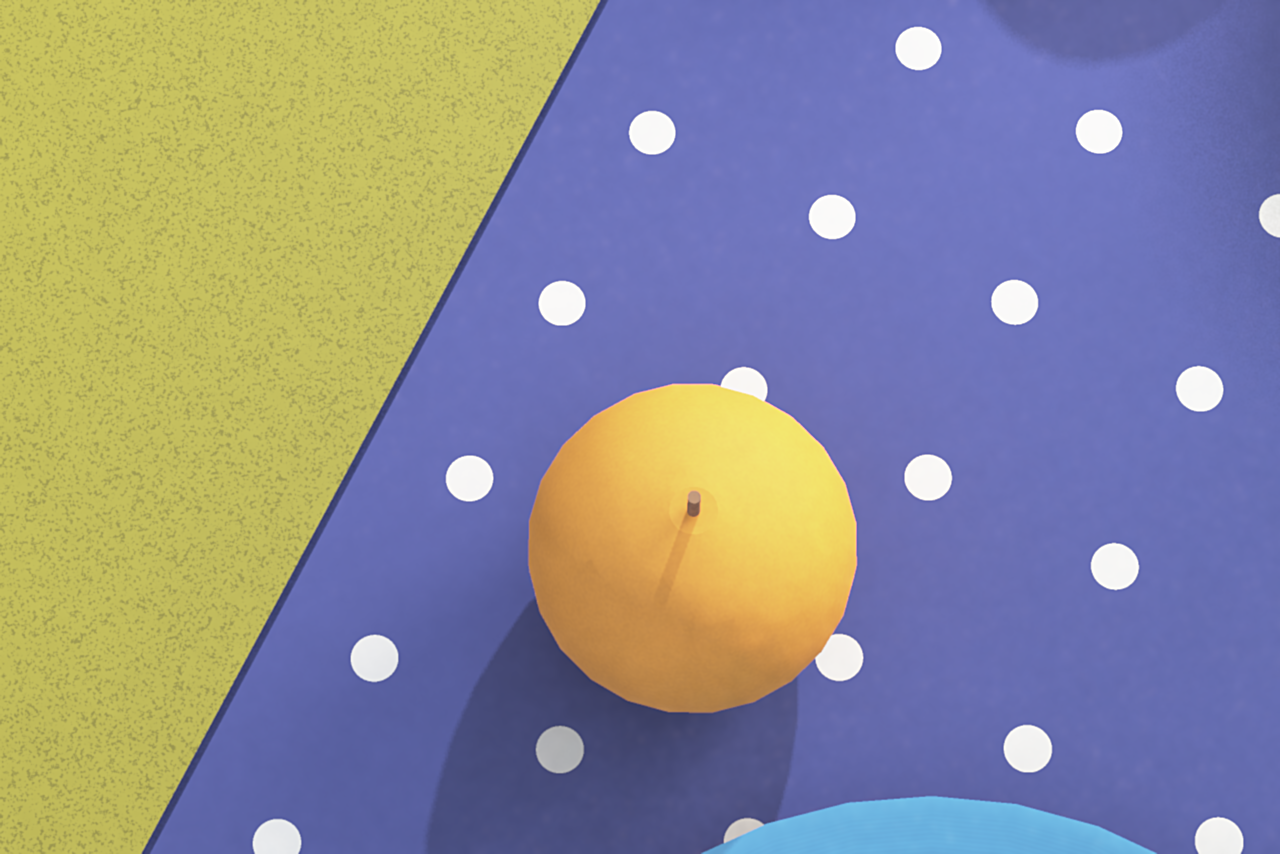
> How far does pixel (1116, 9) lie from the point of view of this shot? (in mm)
That's 783 mm.
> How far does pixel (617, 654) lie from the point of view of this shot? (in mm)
That's 701 mm.
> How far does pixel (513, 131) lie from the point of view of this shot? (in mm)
That's 1693 mm.
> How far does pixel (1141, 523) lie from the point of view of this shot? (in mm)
That's 753 mm.
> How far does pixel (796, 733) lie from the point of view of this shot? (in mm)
That's 742 mm.
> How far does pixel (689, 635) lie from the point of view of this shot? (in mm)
That's 694 mm.
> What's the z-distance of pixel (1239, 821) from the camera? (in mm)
The depth is 736 mm.
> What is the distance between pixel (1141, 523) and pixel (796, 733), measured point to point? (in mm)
~82 mm
